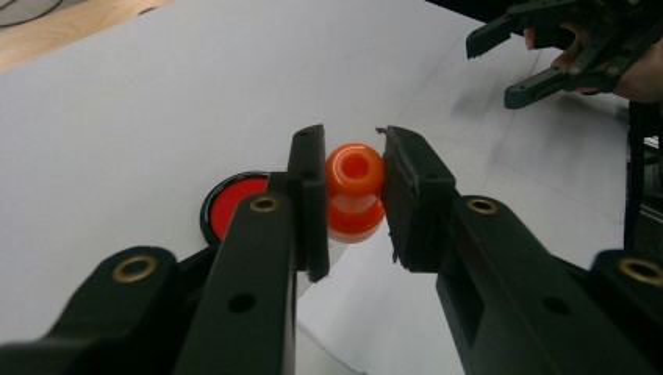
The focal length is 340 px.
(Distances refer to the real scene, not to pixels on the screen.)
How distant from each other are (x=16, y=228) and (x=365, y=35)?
360 mm

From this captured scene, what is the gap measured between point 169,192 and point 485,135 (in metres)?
0.271

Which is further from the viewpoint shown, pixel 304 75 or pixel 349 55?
pixel 349 55

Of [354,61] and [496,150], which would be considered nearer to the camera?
[496,150]

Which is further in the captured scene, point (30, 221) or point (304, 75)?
point (304, 75)

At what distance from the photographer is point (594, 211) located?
0.272 m

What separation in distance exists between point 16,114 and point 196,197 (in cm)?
16.1

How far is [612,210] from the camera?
275mm

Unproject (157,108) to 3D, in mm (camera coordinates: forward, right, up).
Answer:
(280, -145, 66)

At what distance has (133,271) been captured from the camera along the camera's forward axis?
0.062 m

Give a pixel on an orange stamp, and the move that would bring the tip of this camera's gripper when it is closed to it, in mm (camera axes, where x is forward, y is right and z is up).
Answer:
[354,192], offset (-2, 2, -6)

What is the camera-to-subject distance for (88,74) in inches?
11.59

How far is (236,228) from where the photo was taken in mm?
70

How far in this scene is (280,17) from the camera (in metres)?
0.393

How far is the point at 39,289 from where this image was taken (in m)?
0.185

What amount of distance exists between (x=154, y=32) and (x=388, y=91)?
0.247 metres

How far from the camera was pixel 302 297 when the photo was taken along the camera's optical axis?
201 mm

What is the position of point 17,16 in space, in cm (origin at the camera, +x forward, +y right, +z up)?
(142.2, -131.7, 72.1)
